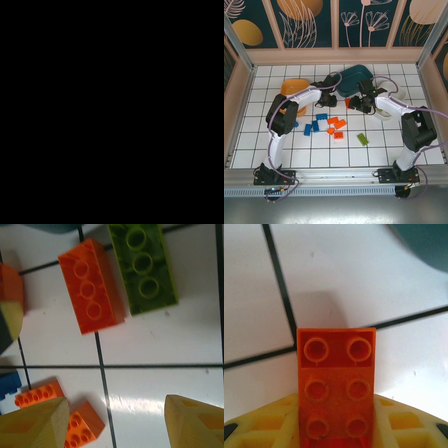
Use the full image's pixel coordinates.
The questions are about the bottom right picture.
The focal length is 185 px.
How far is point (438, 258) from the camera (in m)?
0.084
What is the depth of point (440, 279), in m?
0.101
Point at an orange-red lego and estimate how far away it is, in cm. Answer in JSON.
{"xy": [336, 364], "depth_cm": 7.2}
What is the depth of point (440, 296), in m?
0.103
